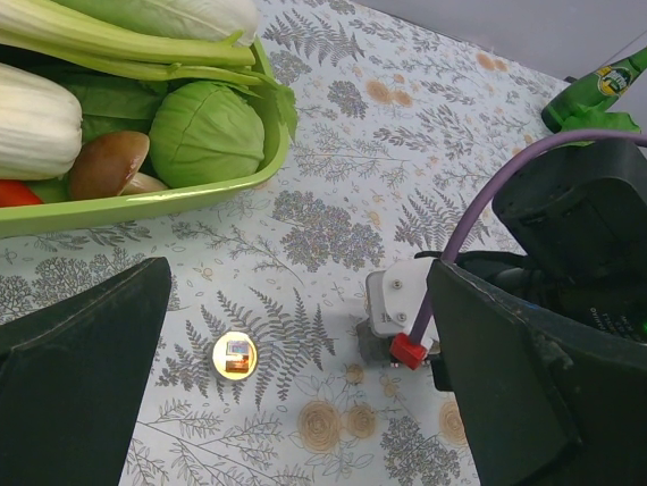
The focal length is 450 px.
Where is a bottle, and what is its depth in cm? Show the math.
Position in the image: (601, 88)
Endpoints: (599, 70), (615, 101)
Size in the image = sqrt((615 - 599)^2 + (101 - 70)^2) = 35 px
Real size: about 5.5 cm
Distance from the camera = focal length * real size / size in the image = 450 * 5.5 / 35 = 70.7 cm
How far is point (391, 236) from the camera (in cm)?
49.6
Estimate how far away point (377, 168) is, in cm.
53.7
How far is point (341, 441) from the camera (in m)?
0.370
